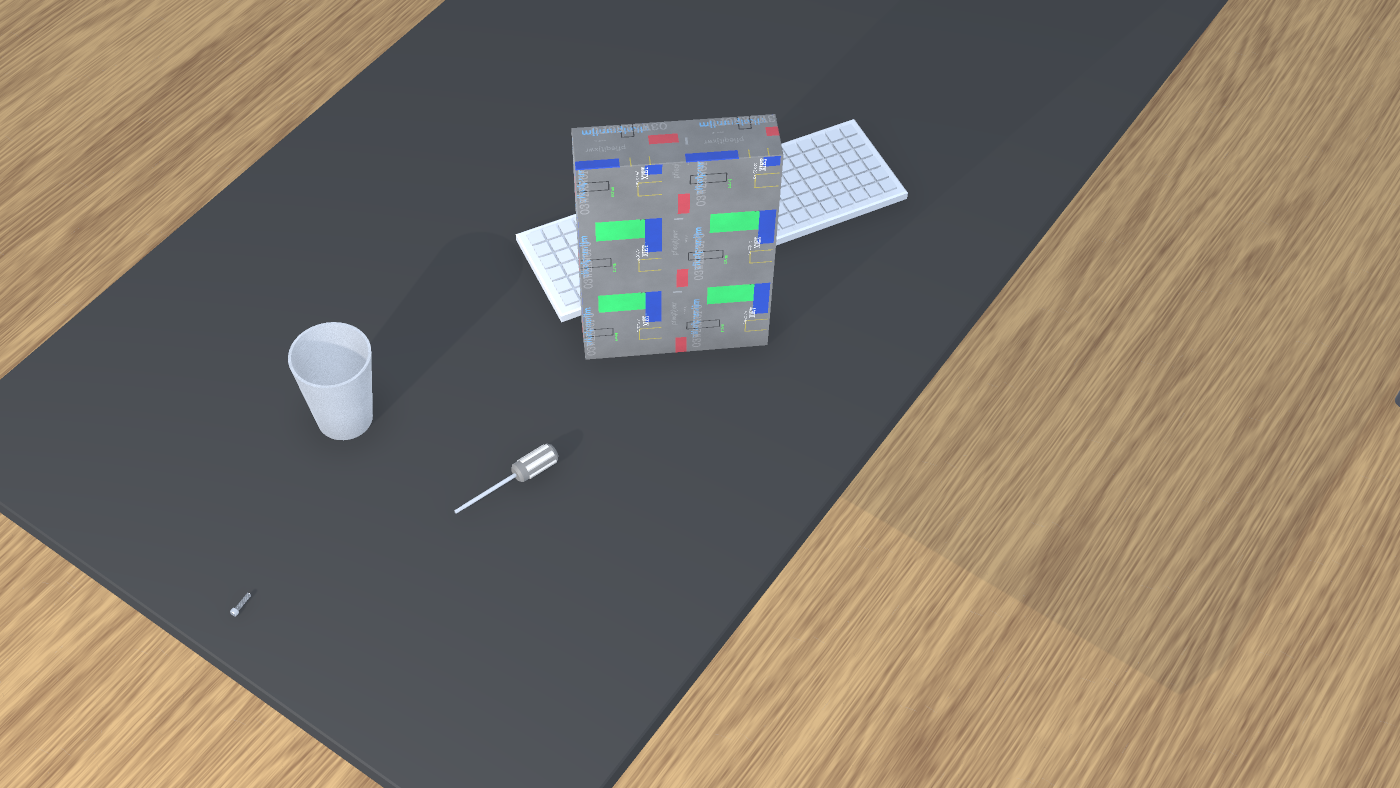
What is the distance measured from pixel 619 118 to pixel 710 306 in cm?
37.0

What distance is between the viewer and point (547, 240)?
2.005 metres

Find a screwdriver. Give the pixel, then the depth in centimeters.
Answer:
[524, 469], 181.7 centimeters

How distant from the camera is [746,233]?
1787 millimetres

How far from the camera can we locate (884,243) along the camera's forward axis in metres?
2.032

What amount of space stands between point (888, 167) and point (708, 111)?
23.2 centimetres

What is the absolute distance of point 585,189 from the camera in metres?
1.708

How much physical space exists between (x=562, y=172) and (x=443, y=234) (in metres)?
0.163

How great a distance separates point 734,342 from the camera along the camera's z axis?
6.336ft

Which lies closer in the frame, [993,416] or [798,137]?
[798,137]

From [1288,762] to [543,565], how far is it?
3.961ft

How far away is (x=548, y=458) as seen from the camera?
1.827 meters

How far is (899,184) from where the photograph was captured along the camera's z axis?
2066 mm

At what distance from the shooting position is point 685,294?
1.855 m

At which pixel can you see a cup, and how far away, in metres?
(332, 365), 1.851 metres

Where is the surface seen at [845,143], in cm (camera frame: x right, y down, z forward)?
(17.1, -29.4, 209.8)

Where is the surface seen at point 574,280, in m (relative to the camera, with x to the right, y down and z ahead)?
(-0.138, -0.125, 1.968)

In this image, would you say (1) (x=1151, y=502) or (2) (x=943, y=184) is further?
(1) (x=1151, y=502)

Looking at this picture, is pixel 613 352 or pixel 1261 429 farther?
pixel 1261 429
